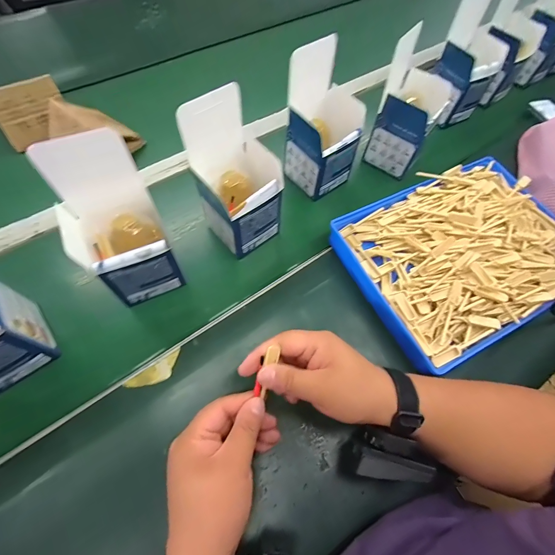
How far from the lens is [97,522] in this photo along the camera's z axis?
362mm

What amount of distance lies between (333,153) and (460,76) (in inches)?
12.19

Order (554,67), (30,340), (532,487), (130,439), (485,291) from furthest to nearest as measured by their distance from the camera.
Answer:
(554,67)
(130,439)
(485,291)
(30,340)
(532,487)

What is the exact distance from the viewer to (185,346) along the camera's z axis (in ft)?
1.23

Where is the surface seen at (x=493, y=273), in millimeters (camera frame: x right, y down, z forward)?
(281, -5, 387)

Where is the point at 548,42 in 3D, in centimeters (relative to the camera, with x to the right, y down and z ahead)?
(55.2, -47.9, 60.5)

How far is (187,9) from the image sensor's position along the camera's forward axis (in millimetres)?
752

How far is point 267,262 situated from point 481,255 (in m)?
0.30

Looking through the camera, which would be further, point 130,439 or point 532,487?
point 130,439

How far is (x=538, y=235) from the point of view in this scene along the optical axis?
0.41m

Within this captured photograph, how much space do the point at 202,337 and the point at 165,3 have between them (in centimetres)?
83.2

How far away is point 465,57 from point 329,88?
266 mm

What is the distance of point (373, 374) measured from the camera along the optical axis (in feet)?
0.93

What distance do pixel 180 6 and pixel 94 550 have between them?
1.05 meters

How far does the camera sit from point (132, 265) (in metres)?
0.33

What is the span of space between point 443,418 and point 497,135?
0.67 metres

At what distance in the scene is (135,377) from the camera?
354 mm

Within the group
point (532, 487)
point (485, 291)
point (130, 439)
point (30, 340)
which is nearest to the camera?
point (532, 487)

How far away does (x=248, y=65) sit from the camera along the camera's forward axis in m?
0.83

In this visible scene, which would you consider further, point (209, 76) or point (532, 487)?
point (209, 76)

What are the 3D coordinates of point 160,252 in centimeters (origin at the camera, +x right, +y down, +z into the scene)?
(-12.8, -2.8, 33.3)

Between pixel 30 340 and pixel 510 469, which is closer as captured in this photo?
pixel 510 469

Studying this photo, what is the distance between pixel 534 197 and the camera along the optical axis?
1.472 ft
